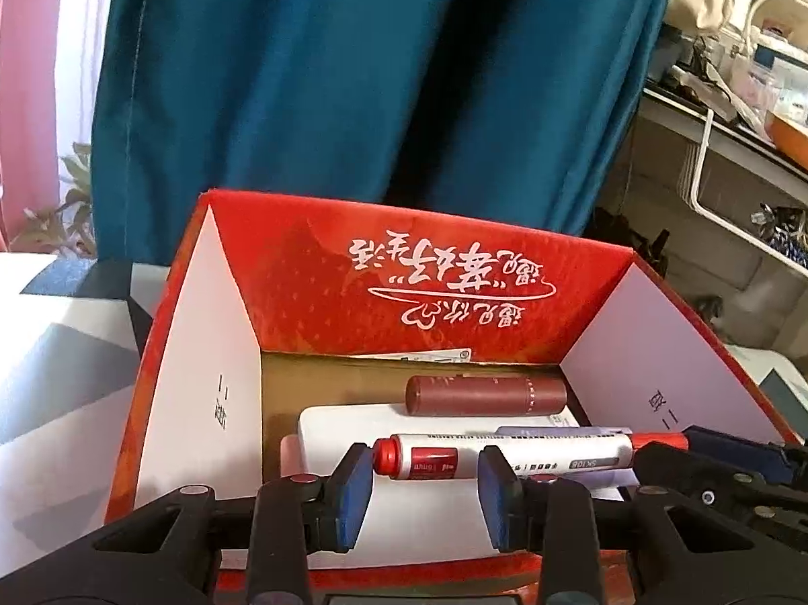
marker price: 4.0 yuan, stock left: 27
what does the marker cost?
the marker costs 4.0 yuan.

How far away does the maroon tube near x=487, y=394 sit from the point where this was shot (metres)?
0.294 m

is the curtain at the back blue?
yes, it's a dark teal blue.

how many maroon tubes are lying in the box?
there's one maroon tube in the box.

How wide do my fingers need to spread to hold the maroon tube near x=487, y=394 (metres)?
0.025 m

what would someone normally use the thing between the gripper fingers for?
it's normally used for writing or drawing marks on things.

